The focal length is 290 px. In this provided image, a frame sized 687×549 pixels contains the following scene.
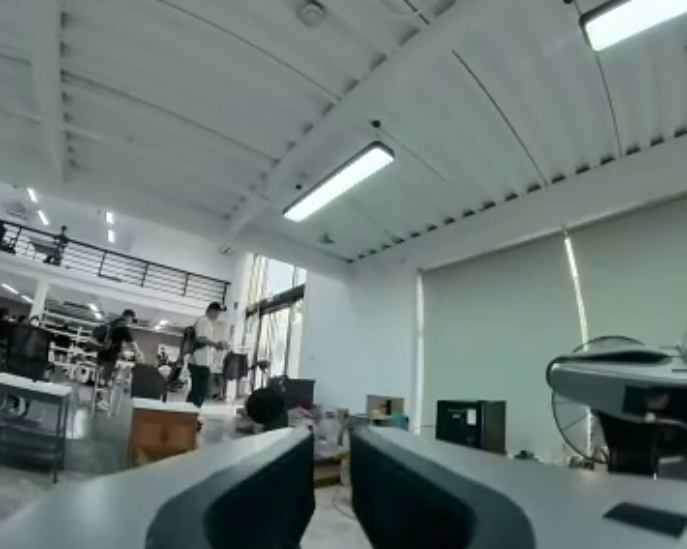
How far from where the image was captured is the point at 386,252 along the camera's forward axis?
4005 mm

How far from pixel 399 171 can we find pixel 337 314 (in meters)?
2.65

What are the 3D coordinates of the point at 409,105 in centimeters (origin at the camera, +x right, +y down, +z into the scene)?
(45.2, -114.7, 180.5)

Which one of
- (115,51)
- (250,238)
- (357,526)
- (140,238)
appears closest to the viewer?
(115,51)

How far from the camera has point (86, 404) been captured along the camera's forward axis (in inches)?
117.62

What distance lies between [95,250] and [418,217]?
5885mm

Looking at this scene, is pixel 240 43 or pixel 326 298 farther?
pixel 326 298

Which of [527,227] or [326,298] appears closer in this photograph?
[527,227]

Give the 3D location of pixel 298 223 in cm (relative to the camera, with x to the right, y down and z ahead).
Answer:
(-53.4, -62.1, 345.4)

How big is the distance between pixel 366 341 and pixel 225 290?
3.06m

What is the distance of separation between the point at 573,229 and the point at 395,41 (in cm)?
240.1

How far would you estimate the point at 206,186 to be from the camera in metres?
2.73

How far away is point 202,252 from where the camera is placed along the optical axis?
16.842ft

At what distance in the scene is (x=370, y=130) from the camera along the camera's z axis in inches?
80.35

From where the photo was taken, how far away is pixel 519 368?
8.367 ft

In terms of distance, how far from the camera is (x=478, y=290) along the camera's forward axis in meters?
3.09

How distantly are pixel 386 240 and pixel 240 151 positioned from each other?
2.14 metres

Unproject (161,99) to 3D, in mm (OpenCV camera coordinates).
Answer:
(-1293, -1277, 1704)

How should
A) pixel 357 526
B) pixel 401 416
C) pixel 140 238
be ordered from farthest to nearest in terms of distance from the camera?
pixel 140 238
pixel 401 416
pixel 357 526

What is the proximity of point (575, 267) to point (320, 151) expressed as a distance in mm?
2574

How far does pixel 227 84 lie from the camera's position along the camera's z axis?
5.411ft

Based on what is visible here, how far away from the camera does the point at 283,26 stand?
1300mm

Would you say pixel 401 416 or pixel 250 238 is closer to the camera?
pixel 401 416
